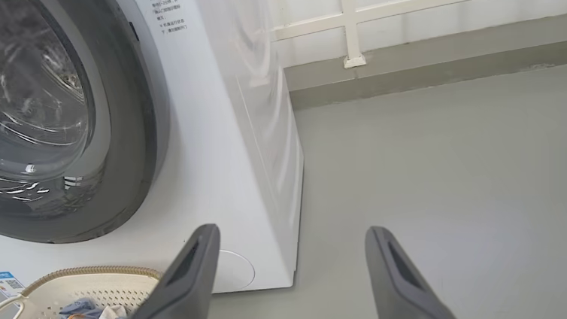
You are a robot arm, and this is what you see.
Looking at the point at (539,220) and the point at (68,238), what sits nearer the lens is the point at (68,238).
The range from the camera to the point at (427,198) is 708mm.
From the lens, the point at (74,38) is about 370mm away.
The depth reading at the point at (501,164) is 739mm.
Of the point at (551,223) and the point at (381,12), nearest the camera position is the point at (551,223).
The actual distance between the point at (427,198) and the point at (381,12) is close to 654mm.
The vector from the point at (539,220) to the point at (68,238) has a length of 724mm.
